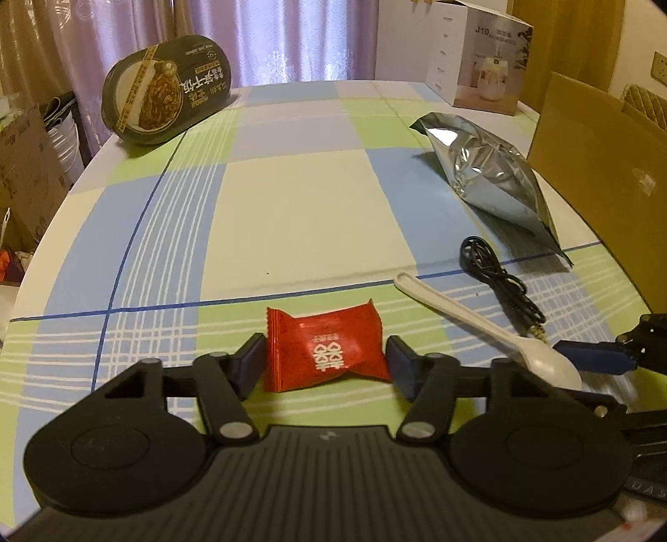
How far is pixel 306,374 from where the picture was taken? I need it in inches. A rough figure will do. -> 6 in
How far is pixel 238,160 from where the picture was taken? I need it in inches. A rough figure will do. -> 12 in
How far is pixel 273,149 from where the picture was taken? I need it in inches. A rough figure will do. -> 12 in
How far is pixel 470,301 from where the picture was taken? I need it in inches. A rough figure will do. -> 7 in
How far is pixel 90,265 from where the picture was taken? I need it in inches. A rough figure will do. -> 8 in
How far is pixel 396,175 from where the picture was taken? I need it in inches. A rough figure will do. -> 11 in
